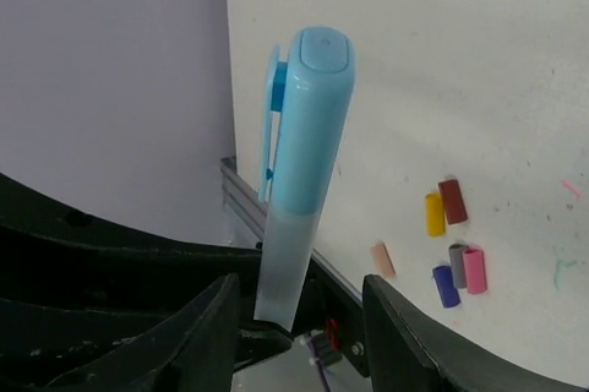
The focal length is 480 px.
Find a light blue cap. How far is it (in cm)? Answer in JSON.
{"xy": [310, 87], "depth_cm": 9.4}
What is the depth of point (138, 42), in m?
0.619
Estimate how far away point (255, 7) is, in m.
0.546
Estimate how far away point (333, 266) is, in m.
0.526
